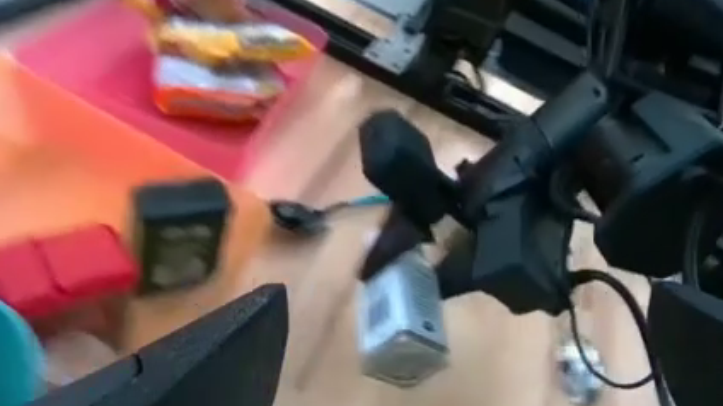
(1) Report the depth value at the spot at pixel (476, 200). Give it in centimeters.
Solution: 32.6
(2) Based on this photo, what's the distance between the spot at pixel (553, 379) and the spot at pixel (227, 324) (centimeters)?
Solution: 43.5
(3) Between the spot at pixel (236, 63) and the spot at pixel (476, 200), how far is it (centimeters)?
Solution: 30.8
(4) Is the camera more than 20 cm away from the spot at pixel (553, 379)? (Y/N)
Solution: Y
(5) How far does the camera sit from the spot at pixel (236, 63) (centimeters)?
Solution: 53.6
(6) I'm trying to figure out how much farther back the spot at pixel (403, 272) is than the spot at pixel (227, 324). Any idea (centimeters)?
Solution: 27.6
(7) Estimate, in the real 3D scene, the distance from the spot at pixel (169, 231) to the spot at pixel (403, 272). Give it in centimeters.
Solution: 14.8
